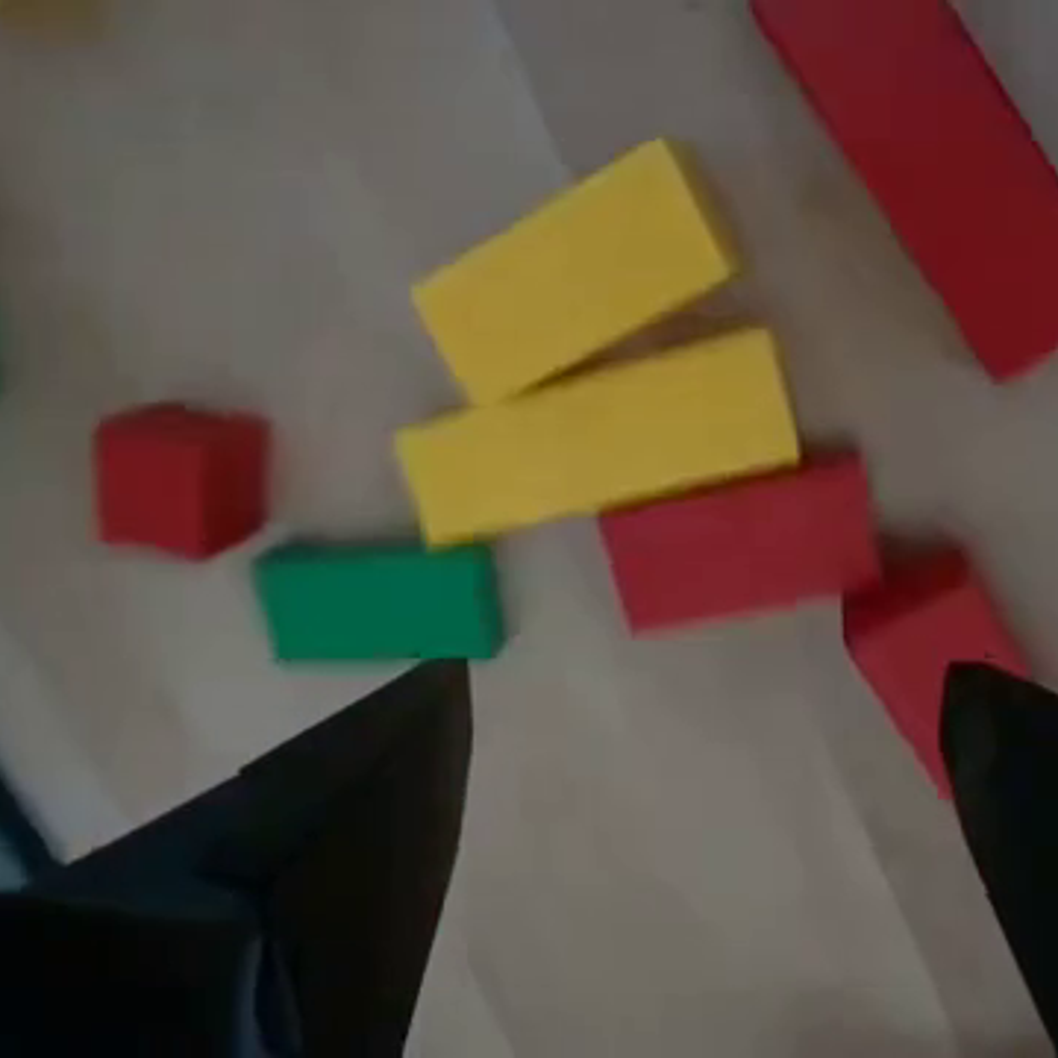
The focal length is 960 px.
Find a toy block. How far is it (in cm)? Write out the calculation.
Location: (595, 439)
Opposite edges: (406, 483), (790, 392)
Span in the image = √((790 - 406)² + (483 - 392)²) = 395 px
True span ≈ 9.1 cm
Distance = focal length · true span / span in the image = 960 · 9.1 / 395 = 22.1 cm
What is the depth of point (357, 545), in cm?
24.6
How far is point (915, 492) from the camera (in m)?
0.217
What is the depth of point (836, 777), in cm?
24.1
